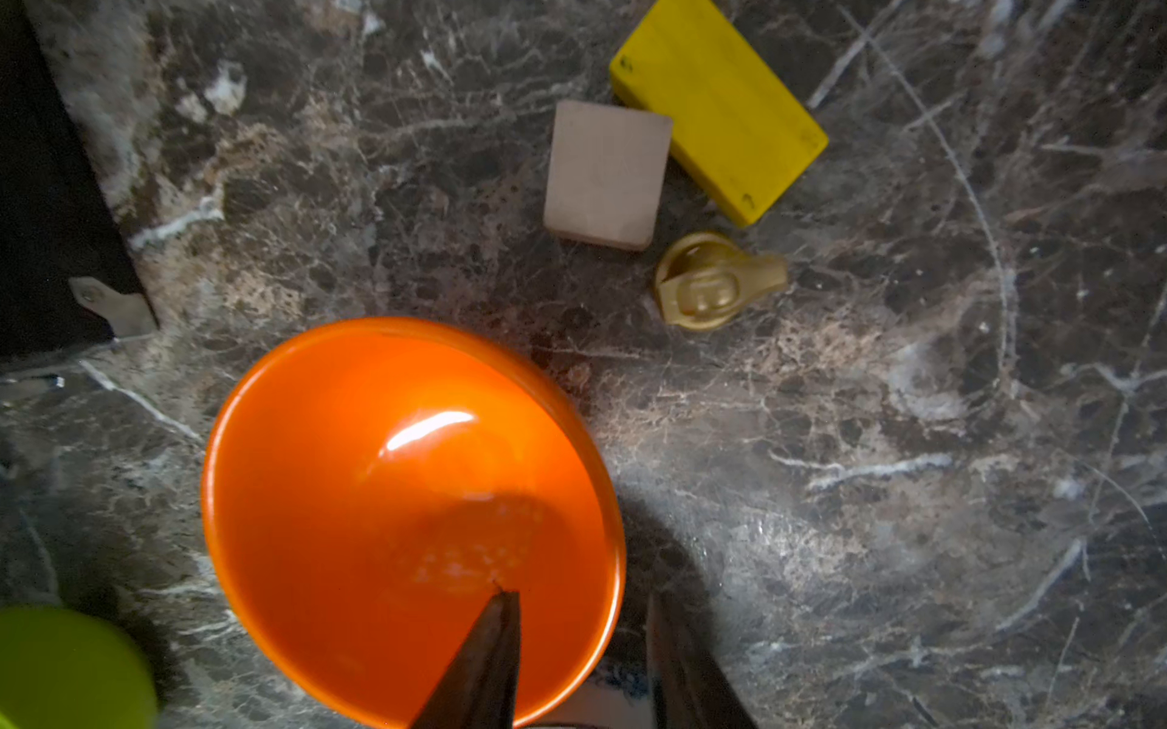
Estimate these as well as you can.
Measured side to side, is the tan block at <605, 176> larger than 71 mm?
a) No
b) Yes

a)

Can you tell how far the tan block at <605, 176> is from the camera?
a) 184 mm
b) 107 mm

b)

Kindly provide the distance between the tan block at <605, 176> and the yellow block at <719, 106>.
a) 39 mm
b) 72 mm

a)

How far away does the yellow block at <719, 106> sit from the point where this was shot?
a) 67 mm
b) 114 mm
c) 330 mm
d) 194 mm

b)

